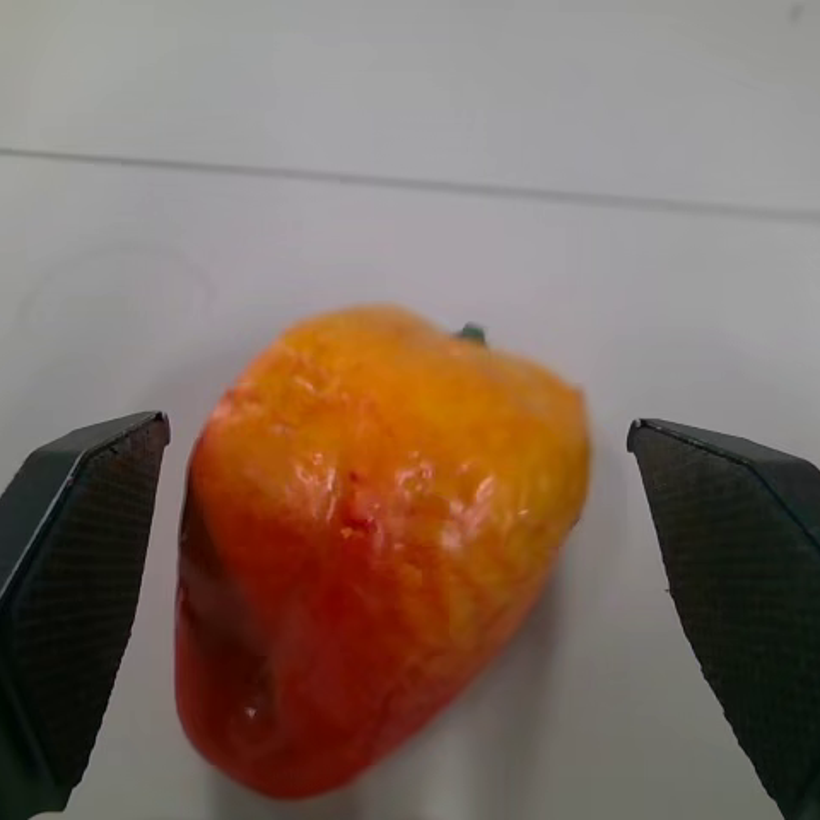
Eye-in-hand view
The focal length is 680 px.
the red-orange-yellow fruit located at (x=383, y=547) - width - 47 millimeters
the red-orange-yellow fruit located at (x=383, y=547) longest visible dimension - 68 millimeters
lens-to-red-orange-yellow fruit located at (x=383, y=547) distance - 77 millimeters
